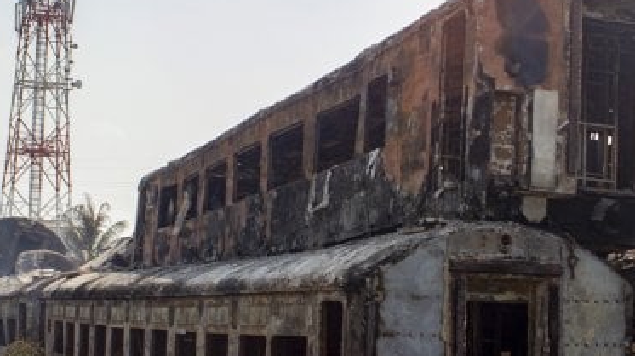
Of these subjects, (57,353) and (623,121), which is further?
(57,353)

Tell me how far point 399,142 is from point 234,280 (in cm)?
269

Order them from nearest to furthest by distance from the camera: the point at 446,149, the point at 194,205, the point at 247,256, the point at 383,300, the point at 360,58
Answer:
the point at 383,300
the point at 446,149
the point at 360,58
the point at 247,256
the point at 194,205

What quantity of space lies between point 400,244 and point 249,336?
3.69 meters

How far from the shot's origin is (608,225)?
36.7 feet

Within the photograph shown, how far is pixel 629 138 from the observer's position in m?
11.6

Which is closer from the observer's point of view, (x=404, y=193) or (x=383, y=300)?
(x=383, y=300)

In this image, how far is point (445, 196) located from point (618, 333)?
228cm

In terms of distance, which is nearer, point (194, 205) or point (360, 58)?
point (360, 58)

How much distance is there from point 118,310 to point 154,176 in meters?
5.81

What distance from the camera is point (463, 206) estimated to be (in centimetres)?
1053

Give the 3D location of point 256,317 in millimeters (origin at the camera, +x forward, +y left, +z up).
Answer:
(11633, 706, -1612)

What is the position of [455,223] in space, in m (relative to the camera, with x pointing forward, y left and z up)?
(9.71, -1.34, -0.45)

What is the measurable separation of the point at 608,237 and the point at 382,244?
2.98 metres

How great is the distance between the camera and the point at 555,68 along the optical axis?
1056 centimetres

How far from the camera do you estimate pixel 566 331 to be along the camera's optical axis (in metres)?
9.51

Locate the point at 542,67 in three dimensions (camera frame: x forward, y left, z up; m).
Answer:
(10.55, -2.36, 1.16)

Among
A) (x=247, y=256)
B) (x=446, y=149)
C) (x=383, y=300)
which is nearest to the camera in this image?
(x=383, y=300)

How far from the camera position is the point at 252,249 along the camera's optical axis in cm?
1625

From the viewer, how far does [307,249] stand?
1396 cm

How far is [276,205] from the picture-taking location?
50.4 feet

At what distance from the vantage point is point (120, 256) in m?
24.6

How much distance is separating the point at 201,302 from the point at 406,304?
5.20m
